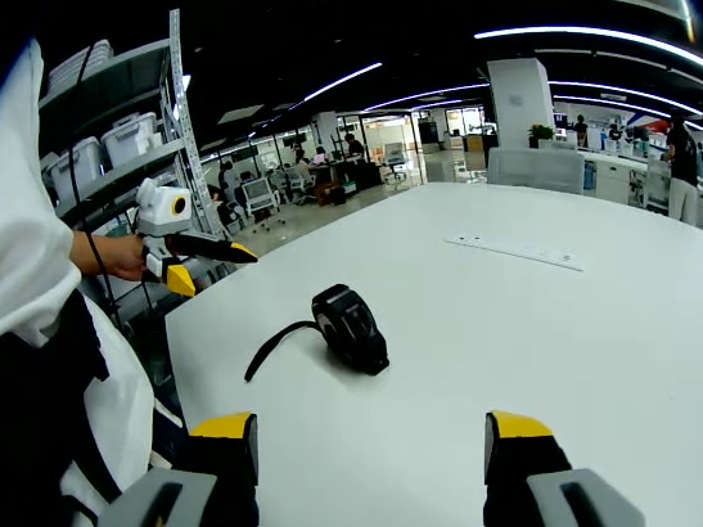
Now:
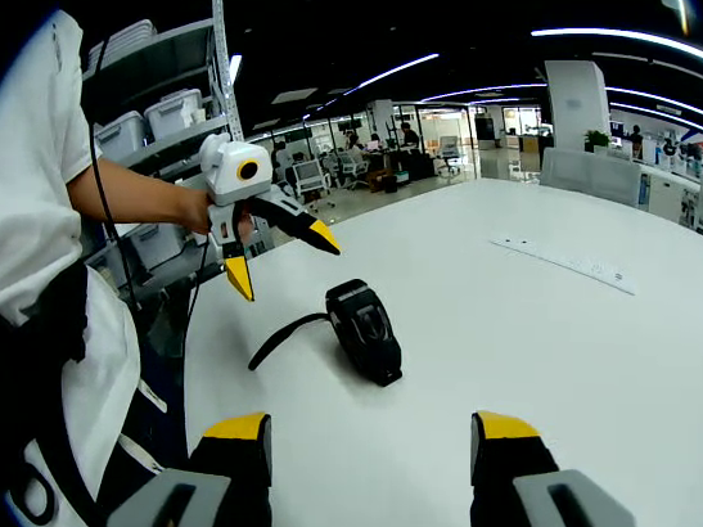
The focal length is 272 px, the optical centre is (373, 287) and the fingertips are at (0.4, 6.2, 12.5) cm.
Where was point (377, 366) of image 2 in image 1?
[367, 358]
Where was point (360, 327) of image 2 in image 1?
[350, 323]
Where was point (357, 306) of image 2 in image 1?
[345, 306]
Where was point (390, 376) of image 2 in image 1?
[381, 364]
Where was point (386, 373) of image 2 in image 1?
[376, 361]
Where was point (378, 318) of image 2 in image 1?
[364, 314]
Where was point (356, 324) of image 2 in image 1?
[346, 322]
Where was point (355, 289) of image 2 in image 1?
[340, 293]
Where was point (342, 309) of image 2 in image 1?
[331, 310]
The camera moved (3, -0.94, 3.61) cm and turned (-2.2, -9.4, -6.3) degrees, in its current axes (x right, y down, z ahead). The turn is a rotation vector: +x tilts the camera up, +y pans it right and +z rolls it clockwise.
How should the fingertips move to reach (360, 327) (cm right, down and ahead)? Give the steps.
Same point in image 1: (350, 323)
Lens distortion: small
Corrected for the turn = (350, 323) rotated by (2.2, 9.4, 6.3) degrees = (391, 312)
Disparity in x = 391 − 360 = 31 px
Pixels from centre = 391 − 373 = 18 px
Depth = (focal length × move right − pixels from centre × move ahead) / disparity = (272 × 3 − 18 × 3.61) / 31 = (816 − 64.98) / 31 = 751.02 / 31 = 24.2 cm
Right of the camera = (x − centre x) × depth / focal length = (360 − 373) × 24.2 / 272 = -1.2 cm
Down from the camera = (y − centre y) × depth / focal length = (327 − 287) × 24.2 / 272 = 3.6 cm
From the fingertips = (right, down, depth) − fingertips = (-1.2, 3.6, 24.2) − (0.4, 6.2, 12.5) = (-1.6, -2.6, 11.7) cm
Would closing now pinch that exact spot? no
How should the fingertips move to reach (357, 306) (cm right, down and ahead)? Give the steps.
Same point in image 1: (345, 306)
Lens distortion: small
Corrected for the turn = (345, 306) rotated by (2.2, 9.4, 6.3) degrees = (388, 295)
Disparity in x = 388 − 357 = 31 px
Pixels from centre = 388 − 373 = 15 px
Depth = (focal length × move right − pixels from centre × move ahead) / disparity = (272 × 3 − 15 × 3.61) / 31 = (816 − 54.15) / 31 = 761.85 / 31 = 24.6 cm
Right of the camera = (x − centre x) × depth / focal length = (357 − 373) × 24.6 / 272 = -1.4 cm
Down from the camera = (y − centre y) × depth / focal length = (306 − 287) × 24.6 / 272 = 1.7 cm
From the fingertips = (right, down, depth) − fingertips = (-1.4, 1.7, 24.6) − (0.4, 6.2, 12.5) = (-1.8, -4.5, 12.1) cm
Would closing now pinch that exact spot? no
